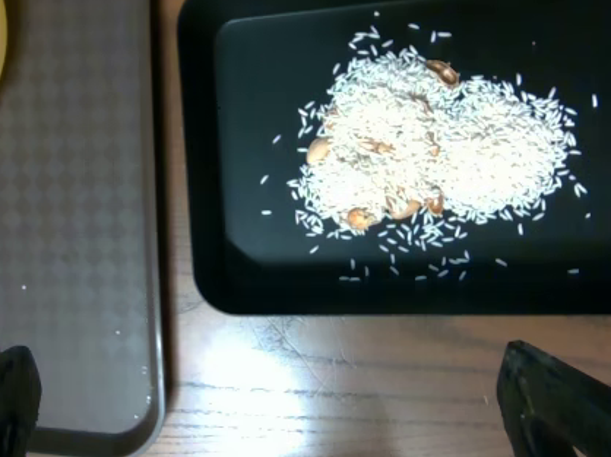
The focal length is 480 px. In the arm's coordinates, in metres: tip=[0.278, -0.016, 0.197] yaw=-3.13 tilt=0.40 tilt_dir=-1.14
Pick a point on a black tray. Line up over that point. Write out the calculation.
Black tray: at (592, 19)
Spot straight below the gripper: (315, 246)
Error right in the picture ≈ 0.149 m
Error up in the picture ≈ 0.130 m
Picture right, in the arm's axes = (cos(yaw), sin(yaw)) = (cos(-3.13), sin(-3.13)) = (-1.000, -0.012)
Picture up, in the arm's axes = (-sin(yaw), cos(yaw)) = (0.012, -1.000)
Move = error right × picture right + error up × picture up = 0.149 × (-1.000, -0.012) + 0.130 × (0.012, -1.000) = (-0.147, -0.132) m
Target = tip + move = (0.278, -0.016) + (-0.147, -0.132) = (0.131, -0.148) m
Length of the move = √((-0.147)² + (-0.132)²) = 0.198 m
Lined up before the move (within 0.02 m)? 0.198 ≥ 0.02, so no
